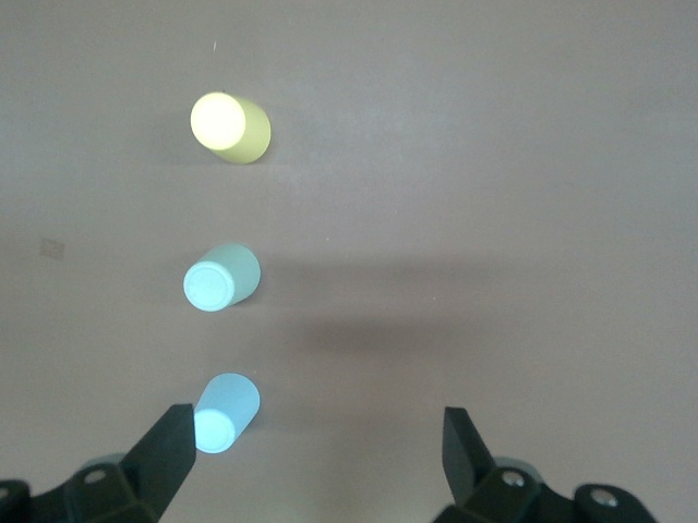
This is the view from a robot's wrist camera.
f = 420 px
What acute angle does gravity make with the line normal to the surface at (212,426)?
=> 8°
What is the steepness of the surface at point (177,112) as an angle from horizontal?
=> 0°
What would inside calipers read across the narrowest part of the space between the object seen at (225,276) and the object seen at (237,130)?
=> 4 inches
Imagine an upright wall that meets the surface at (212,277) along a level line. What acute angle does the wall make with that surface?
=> 87°
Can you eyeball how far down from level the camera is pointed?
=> 80°
